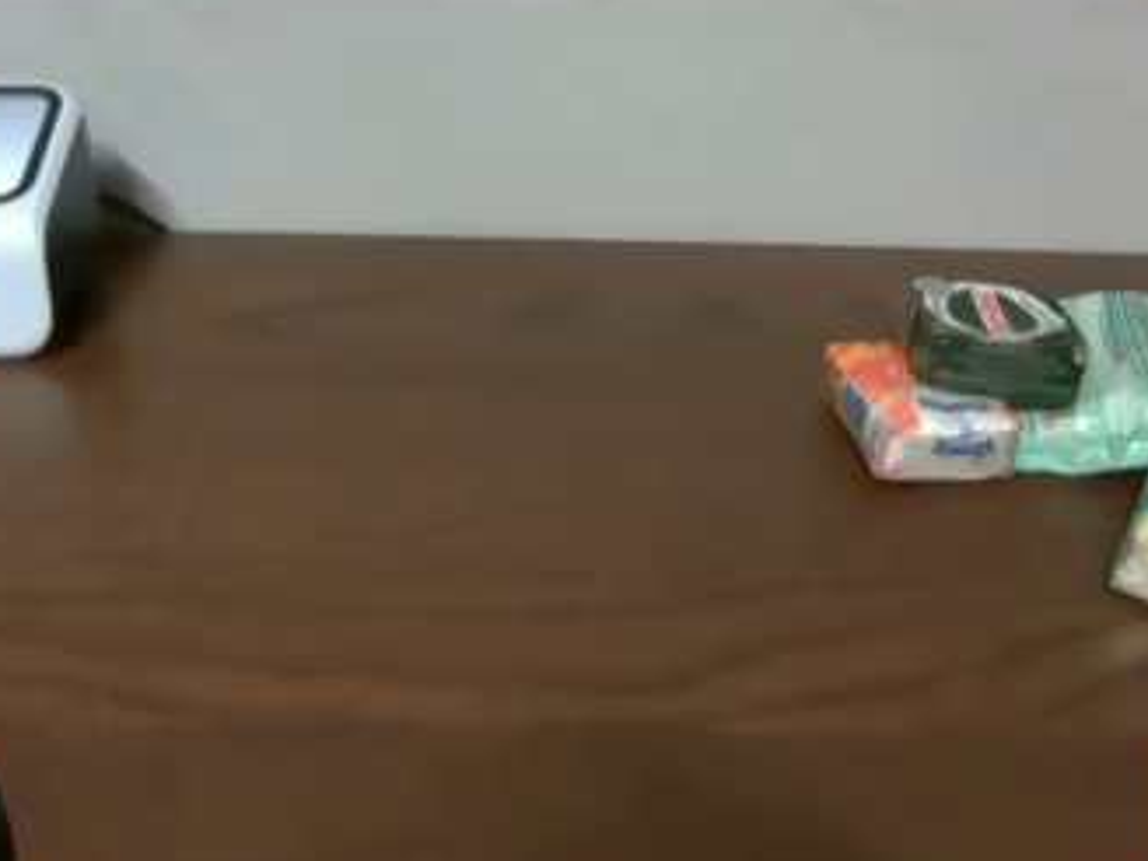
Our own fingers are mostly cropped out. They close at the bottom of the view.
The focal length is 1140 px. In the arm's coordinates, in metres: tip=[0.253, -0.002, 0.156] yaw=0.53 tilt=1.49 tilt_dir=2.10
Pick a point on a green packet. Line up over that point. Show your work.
Green packet: pixel (1139, 404)
Where the gripper would land: below the image
Offset right in the image: about 0.224 m
Offset up in the image: about 0.313 m
Image right, in the arm's axes = (cos(yaw), sin(yaw)) = (cos(0.53), sin(0.53)) = (0.863, 0.506)
Image up, in the arm's axes = (-sin(yaw), cos(yaw)) = (-0.506, 0.863)
Move = offset right * image right + offset up * image up = 0.224 * (0.863, 0.506) + 0.313 * (-0.506, 0.863) = (0.035, 0.383) m
Target = tip + move = (0.253, -0.002) + (0.035, 0.383) = (0.288, 0.381) m
Distance to move = sqrt(0.035^2 + 0.383^2) = 0.385 m
Lined up before the move (within 0.02 m)? 0.385 >= 0.02, so no
